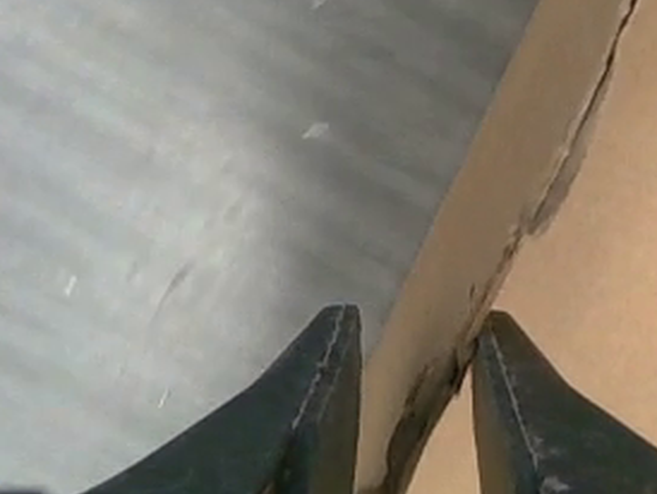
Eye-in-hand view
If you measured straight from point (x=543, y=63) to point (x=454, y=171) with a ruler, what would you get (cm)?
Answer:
3.2
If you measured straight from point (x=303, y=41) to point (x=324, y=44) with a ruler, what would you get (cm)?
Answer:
0.4
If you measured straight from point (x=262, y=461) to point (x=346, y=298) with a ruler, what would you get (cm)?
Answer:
10.1
